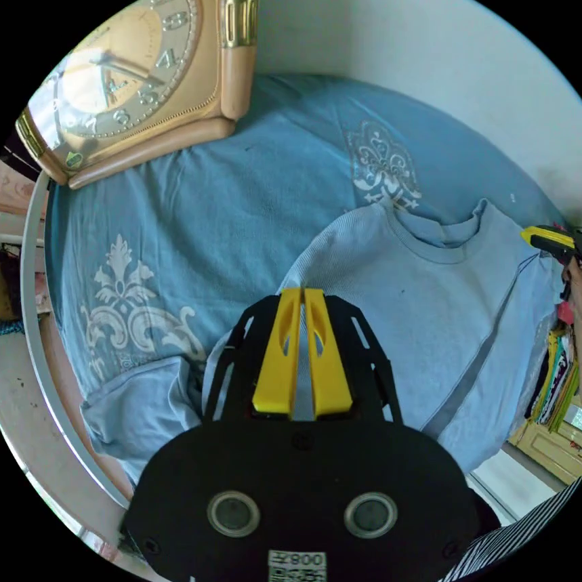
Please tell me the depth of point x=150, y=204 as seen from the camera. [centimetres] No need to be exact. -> 26
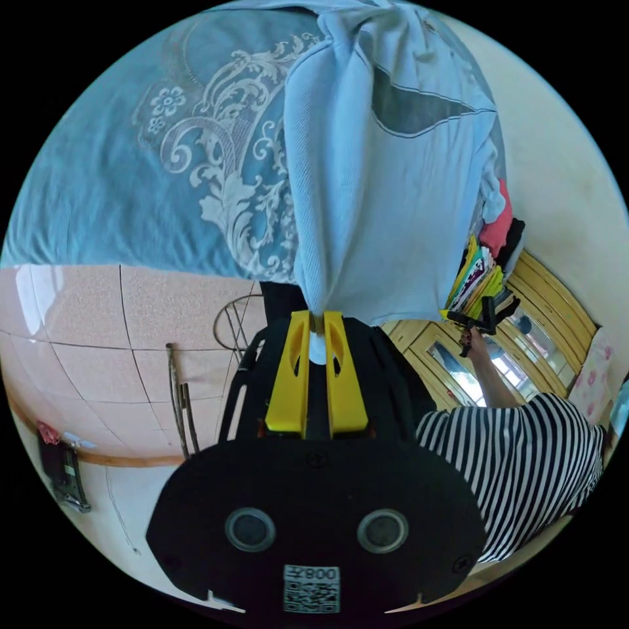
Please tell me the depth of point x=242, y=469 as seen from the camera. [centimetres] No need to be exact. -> 4
